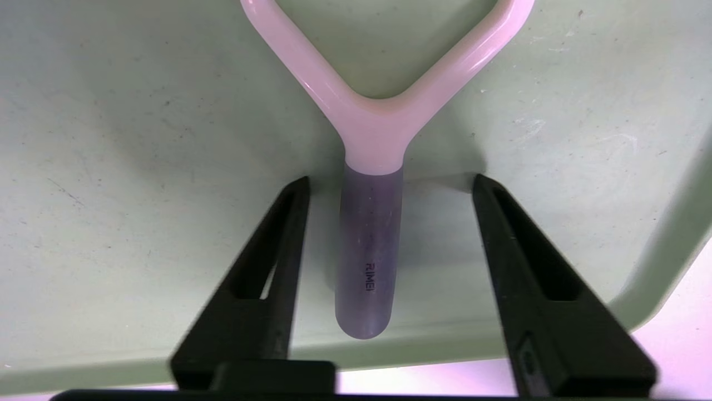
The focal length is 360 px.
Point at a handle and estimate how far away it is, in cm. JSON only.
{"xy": [371, 192], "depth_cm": 10.7}
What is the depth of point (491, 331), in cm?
18.5
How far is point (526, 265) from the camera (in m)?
0.09
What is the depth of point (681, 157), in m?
0.12
